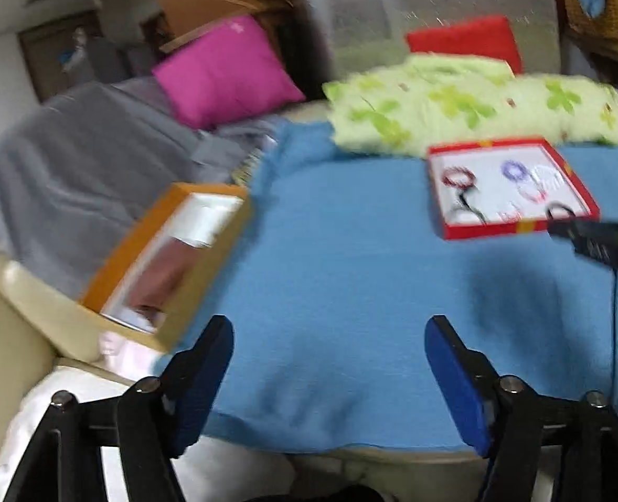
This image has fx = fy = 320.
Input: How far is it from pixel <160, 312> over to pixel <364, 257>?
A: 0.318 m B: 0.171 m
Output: A
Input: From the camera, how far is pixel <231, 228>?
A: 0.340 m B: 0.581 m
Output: B
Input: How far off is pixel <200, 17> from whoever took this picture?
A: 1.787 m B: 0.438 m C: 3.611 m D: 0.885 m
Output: D
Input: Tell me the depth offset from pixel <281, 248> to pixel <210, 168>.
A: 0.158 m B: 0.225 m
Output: B
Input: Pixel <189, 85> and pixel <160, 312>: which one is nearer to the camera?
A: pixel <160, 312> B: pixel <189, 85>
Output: A
